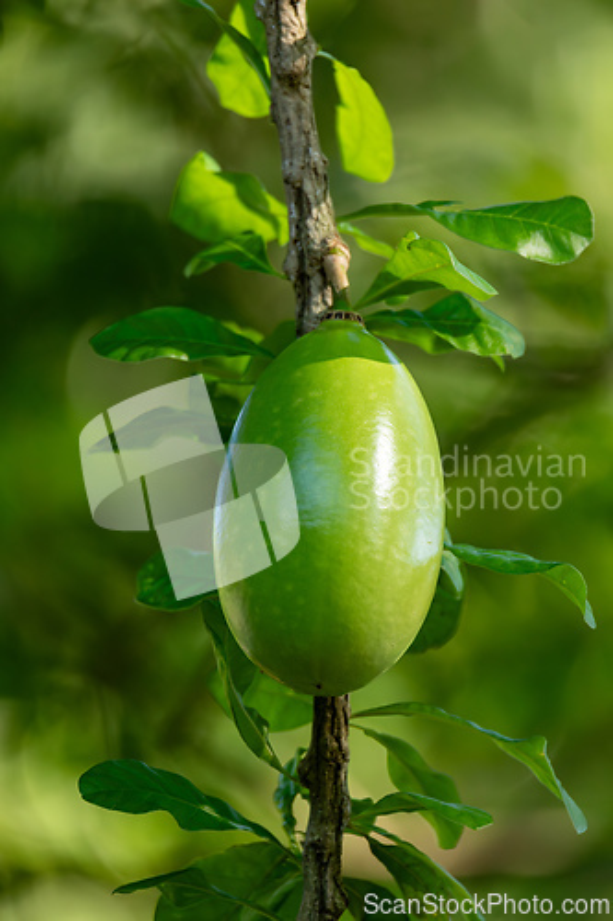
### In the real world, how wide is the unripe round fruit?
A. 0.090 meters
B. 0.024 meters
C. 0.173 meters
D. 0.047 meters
A

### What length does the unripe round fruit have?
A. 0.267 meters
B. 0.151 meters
B

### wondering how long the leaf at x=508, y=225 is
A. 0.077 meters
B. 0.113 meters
B

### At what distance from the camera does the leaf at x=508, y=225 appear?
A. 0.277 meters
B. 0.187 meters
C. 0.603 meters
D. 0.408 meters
C

